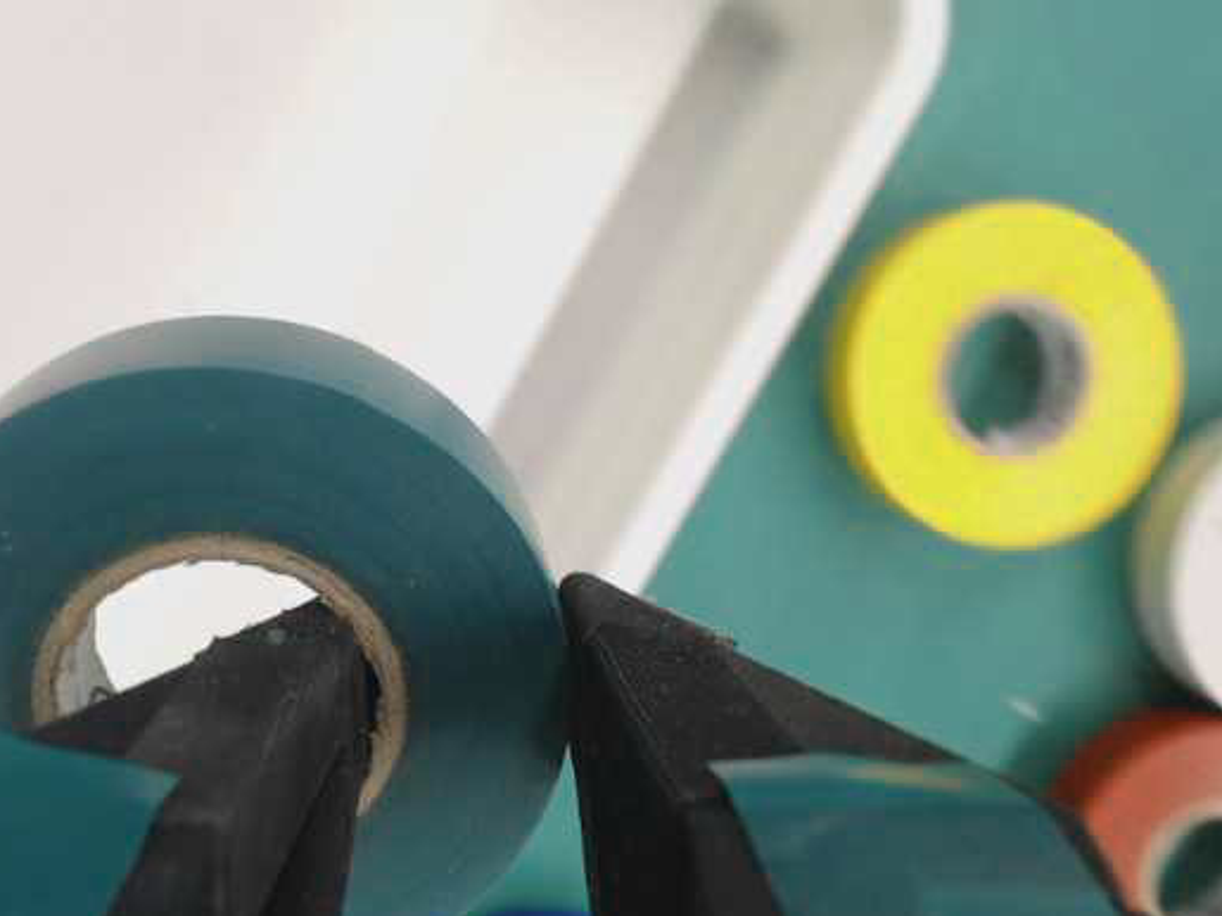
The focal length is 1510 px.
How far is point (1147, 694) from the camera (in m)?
0.368
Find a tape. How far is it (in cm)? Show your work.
Location: (1040, 480)
Endpoints: (1004, 202), (1004, 546)
Size in pixels = 546 − 202 = 344 px
True size ≈ 7.6 cm
Depth = focal length × true size / size in pixels = 1510 × 7.6 / 344 = 33.4 cm
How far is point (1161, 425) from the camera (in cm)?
33.7
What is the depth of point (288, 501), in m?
0.138
